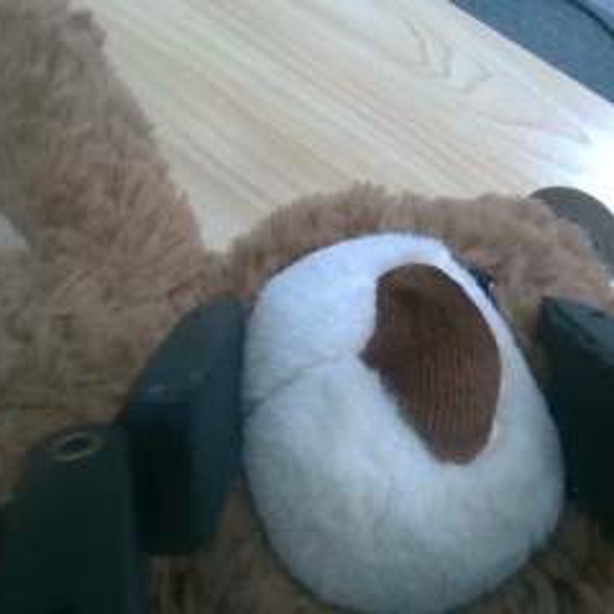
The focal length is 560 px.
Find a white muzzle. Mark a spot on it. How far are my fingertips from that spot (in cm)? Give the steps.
Where the fingertips would meet: at (385, 338), depth ~ 11.2 cm
White muzzle: at (377, 461), depth ~ 8.2 cm
Forward = object depth - fingertip depth = 8.2 - 11.2 = -3.0 cm
Right of the fingertips ~ -0.4 cm
Down from the fingertips ~ 1.6 cm
Total distance = sqrt(forward**2 + right**2 + down**2) = sqrt((-3.0)**2 + (-0.4)**2 + 1.6**2) = 3.4 cm
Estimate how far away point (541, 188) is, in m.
0.25
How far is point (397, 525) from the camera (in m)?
0.08
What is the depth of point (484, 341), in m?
0.09
